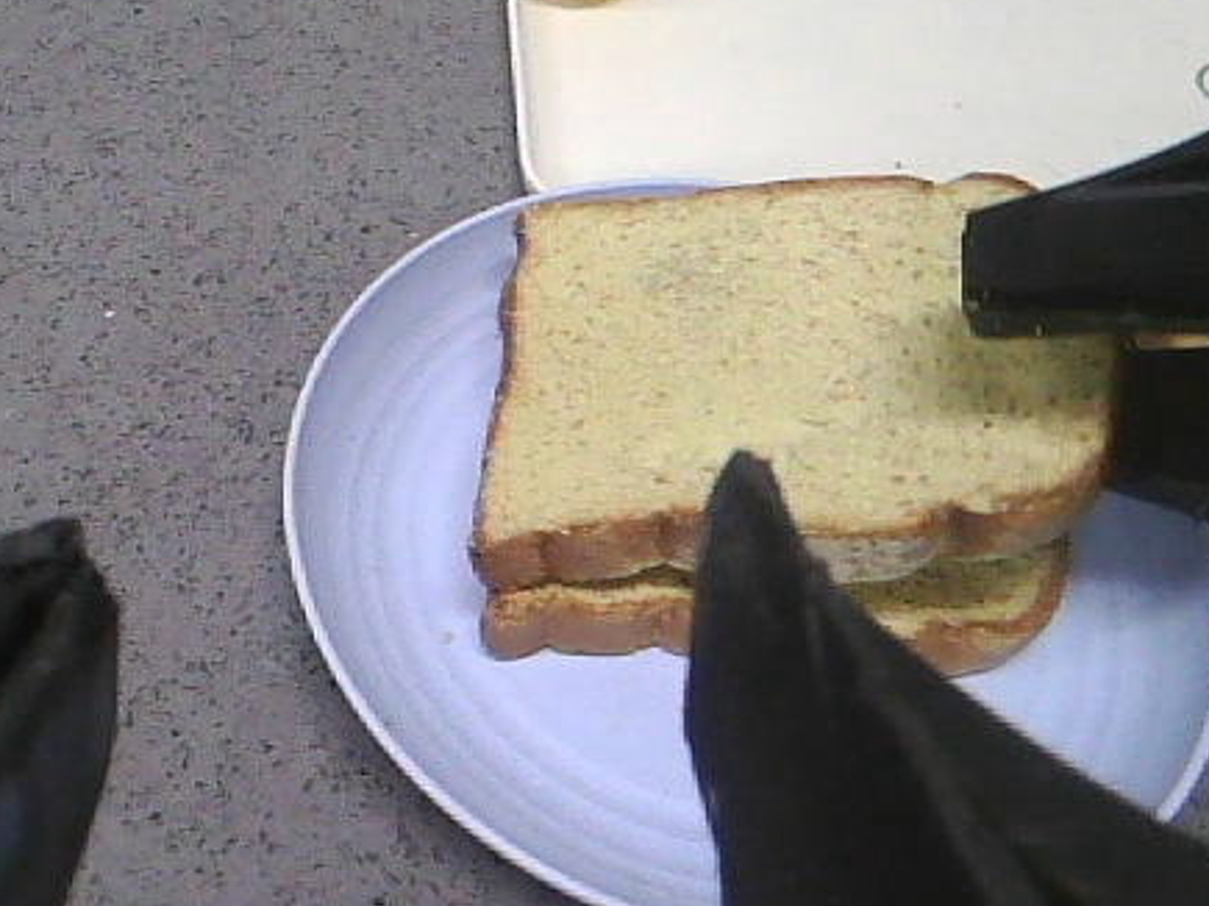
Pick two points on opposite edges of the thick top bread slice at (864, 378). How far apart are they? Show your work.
Physical span: about 13.9 cm
Endpoints: (497, 387), (1114, 372)
Apparent span = sqrt((1114 - 497)^2 + (387 - 372)^2) = 617 px
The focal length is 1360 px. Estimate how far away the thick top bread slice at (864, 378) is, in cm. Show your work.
Depth = focal length * physical span / apparent span = 1360 * 13.9 / 617 = 30.6 cm
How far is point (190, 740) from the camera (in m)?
0.32
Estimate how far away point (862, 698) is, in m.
0.09
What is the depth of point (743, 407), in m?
0.31
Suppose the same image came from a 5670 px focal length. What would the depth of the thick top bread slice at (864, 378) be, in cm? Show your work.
Depth = focal length * physical span / apparent span = 5670 * 13.9 / 617 = 127.7 cm
